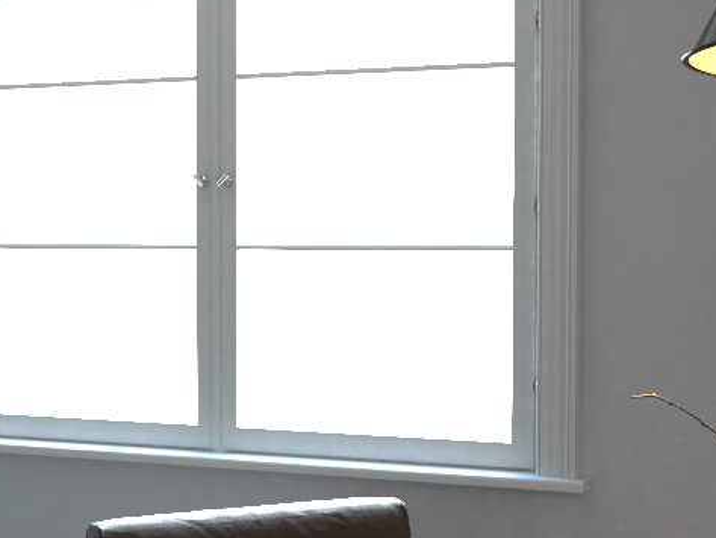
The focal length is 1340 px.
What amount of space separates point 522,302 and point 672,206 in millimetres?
552

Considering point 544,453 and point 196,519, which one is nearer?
point 196,519

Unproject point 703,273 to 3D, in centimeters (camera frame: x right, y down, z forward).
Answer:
(99, 1, 377)

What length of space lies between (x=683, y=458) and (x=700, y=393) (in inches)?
7.8

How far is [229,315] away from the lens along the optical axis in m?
4.52

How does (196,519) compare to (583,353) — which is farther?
(583,353)

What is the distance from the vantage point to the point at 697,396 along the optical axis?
378 cm

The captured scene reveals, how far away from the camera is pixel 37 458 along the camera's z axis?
190 inches

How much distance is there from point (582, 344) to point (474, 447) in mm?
490

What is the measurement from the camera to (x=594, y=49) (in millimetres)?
3910

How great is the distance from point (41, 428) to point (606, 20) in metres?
2.44

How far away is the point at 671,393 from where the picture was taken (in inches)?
150

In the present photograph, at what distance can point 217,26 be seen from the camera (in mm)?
4522

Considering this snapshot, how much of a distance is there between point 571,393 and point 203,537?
3.98 feet

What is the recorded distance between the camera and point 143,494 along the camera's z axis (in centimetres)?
464

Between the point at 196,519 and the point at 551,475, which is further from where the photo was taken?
the point at 551,475

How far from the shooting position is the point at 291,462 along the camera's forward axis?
4.31 meters

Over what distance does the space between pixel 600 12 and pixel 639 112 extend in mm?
319

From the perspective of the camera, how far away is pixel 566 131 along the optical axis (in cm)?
393

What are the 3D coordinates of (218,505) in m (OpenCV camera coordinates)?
(-0.46, 0.78, 4.50)

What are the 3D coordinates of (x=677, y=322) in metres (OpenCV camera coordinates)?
(0.92, 0.15, 3.80)
